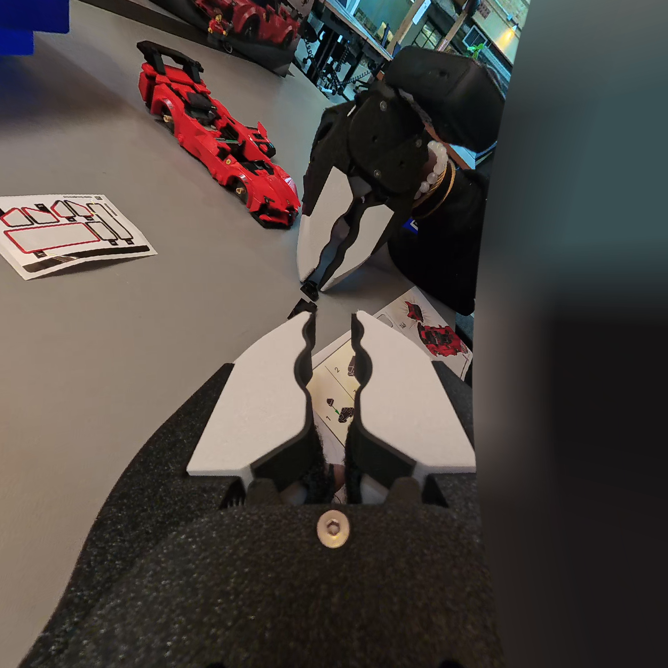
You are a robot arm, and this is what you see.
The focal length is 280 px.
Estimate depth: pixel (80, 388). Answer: Roughly 0.123 metres
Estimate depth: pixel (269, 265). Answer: Roughly 0.242 metres
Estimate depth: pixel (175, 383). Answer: Roughly 0.147 metres
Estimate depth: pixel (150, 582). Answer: Roughly 0.044 metres
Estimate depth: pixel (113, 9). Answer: Roughly 0.325 metres
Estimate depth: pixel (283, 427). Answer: Roughly 0.073 metres
